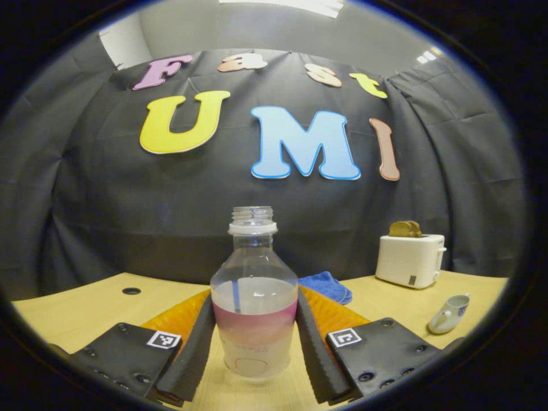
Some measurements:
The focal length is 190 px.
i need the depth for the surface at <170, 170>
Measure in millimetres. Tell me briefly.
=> Seen from the camera, the surface at <170, 170> lies at a depth of 510mm.
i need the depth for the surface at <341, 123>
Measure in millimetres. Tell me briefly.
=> Seen from the camera, the surface at <341, 123> lies at a depth of 632mm.
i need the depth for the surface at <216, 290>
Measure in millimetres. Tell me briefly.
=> Seen from the camera, the surface at <216, 290> lies at a depth of 103mm.
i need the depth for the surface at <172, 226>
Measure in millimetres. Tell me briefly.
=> Seen from the camera, the surface at <172, 226> lies at a depth of 492mm.
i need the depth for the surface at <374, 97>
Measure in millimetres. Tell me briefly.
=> Seen from the camera, the surface at <374, 97> lies at a depth of 729mm.
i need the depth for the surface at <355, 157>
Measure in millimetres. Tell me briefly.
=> Seen from the camera, the surface at <355, 157> lies at a depth of 619mm.
